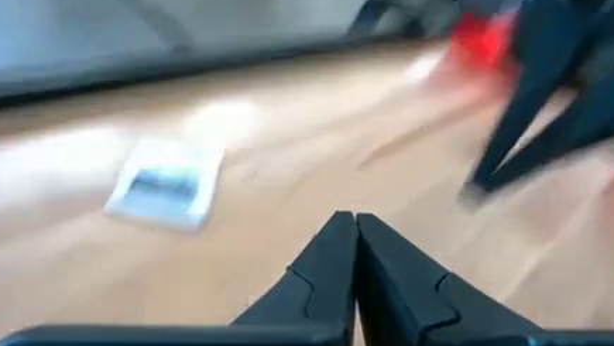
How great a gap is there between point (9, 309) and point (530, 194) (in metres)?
0.39

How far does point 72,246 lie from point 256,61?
0.25 meters

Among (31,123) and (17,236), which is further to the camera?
(31,123)

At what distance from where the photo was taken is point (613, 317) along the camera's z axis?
0.31 m

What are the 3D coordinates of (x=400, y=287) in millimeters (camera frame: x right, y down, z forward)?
(14, 17, 70)

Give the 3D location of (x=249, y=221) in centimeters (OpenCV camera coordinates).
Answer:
(-3.5, 2.9, 27.9)

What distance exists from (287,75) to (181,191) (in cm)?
19.8

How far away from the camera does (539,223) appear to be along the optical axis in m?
0.37

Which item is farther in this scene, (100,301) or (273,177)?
(273,177)

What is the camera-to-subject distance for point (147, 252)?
0.24 metres

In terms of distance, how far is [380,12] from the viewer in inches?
24.77

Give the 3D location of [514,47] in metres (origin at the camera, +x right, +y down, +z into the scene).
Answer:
(0.089, -0.054, 0.191)

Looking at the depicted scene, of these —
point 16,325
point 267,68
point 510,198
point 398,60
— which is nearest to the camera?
point 16,325

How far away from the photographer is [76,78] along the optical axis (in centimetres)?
31.1

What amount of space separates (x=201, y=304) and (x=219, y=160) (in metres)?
0.11

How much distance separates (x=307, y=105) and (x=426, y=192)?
5.14 inches

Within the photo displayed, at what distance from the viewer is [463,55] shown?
0.63 meters

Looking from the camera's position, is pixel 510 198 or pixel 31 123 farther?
pixel 510 198

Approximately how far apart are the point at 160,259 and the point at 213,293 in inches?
1.33

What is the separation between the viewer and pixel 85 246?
232 millimetres

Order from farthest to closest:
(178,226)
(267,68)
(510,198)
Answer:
1. (267,68)
2. (510,198)
3. (178,226)

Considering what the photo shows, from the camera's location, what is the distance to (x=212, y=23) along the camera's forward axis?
8.358 feet

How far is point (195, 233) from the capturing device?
259mm
